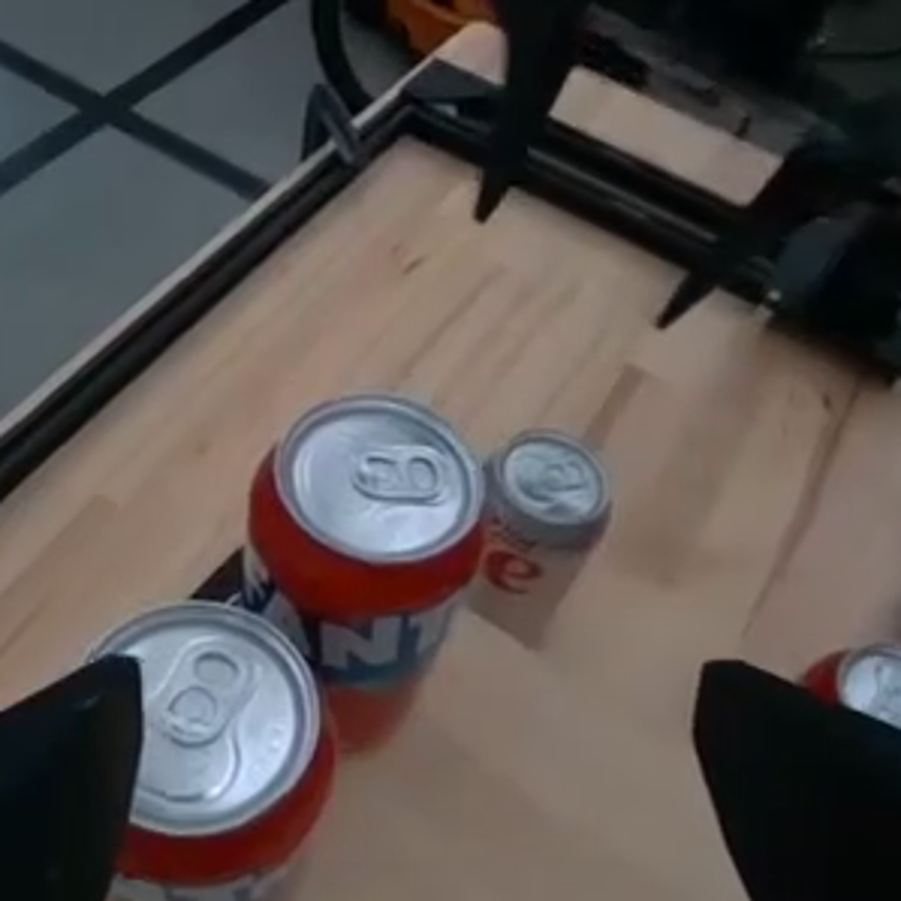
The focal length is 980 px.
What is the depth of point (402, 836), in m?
0.321
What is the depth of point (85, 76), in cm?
209.9
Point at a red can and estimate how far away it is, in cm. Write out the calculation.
Position in the image: (366, 501)
Edge pixels: (251, 511), (453, 612)
Span in the image = sqrt((453 - 251)**2 + (612 - 511)**2) = 226 px
Physical span ~ 5.9 cm
Depth = focal length * physical span / span in the image = 980 * 5.9 / 226 = 25.6 cm
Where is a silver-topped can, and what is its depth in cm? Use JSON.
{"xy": [236, 754], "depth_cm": 20.6}
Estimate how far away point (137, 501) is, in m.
0.549
